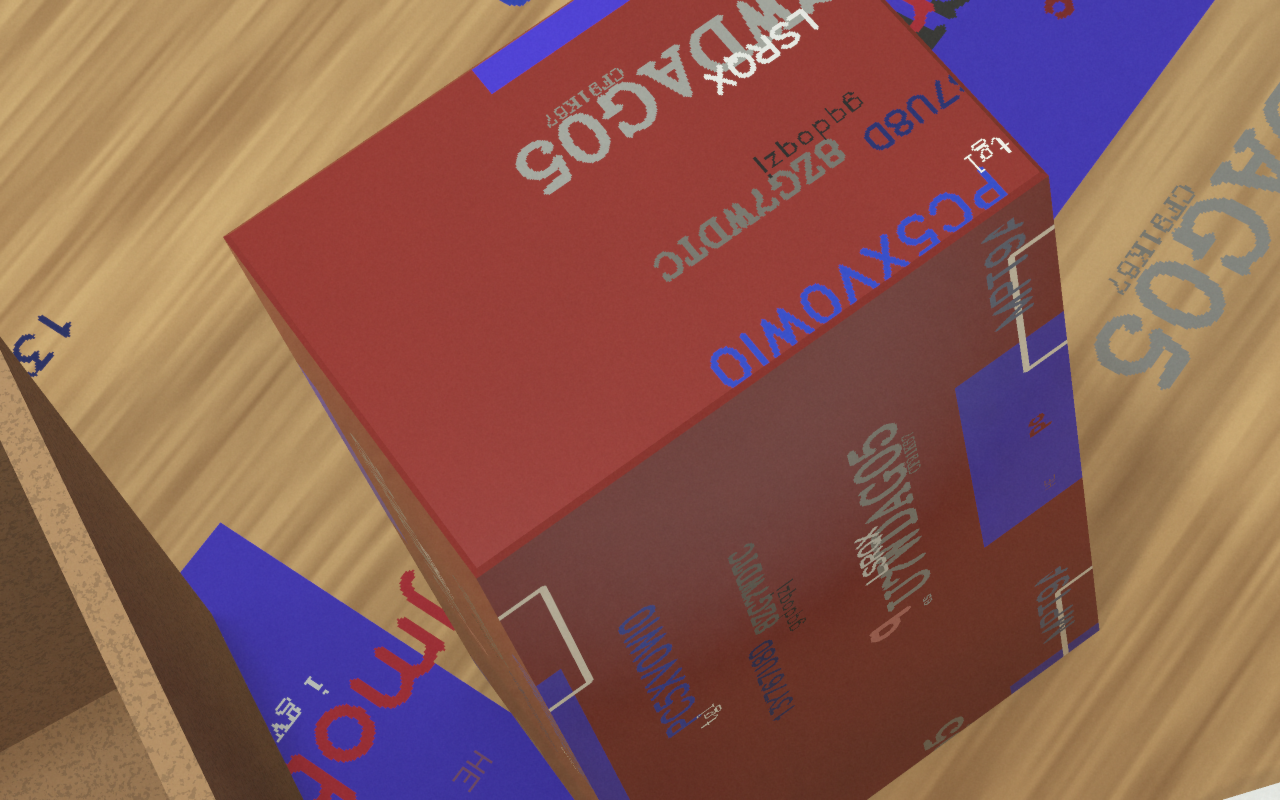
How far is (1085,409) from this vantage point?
22.62 inches

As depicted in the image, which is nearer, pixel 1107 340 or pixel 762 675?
pixel 762 675

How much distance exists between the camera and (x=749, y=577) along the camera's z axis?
452 millimetres

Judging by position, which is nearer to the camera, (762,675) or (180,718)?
(180,718)

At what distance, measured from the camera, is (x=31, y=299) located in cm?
62.4

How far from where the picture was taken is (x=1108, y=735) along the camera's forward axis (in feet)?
1.793

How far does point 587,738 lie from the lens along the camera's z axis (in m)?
0.459

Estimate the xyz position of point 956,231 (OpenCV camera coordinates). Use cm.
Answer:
(4.1, -2.2, 41.2)

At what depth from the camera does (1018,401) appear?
0.462m

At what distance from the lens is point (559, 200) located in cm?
42.5

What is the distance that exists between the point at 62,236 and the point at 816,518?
23.3 centimetres

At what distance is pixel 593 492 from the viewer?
40.5 centimetres

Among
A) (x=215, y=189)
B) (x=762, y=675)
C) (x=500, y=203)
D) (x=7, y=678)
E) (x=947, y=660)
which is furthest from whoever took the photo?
(x=215, y=189)

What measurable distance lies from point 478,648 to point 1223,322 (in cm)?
15.5

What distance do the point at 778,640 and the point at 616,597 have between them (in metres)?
0.051

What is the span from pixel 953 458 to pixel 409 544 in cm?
9.6

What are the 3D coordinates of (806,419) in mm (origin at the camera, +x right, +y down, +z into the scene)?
(22, 3, 425)
